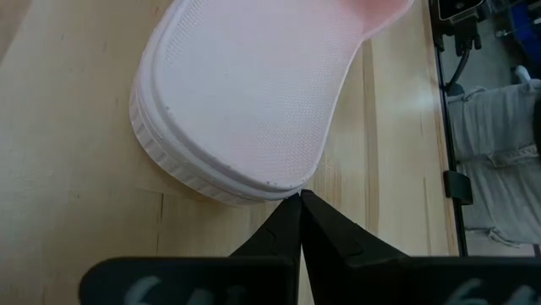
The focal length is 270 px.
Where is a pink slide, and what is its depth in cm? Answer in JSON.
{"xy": [247, 59], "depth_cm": 10.6}
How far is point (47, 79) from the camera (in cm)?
8.9
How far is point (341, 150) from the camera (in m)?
0.177
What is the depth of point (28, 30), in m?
0.088
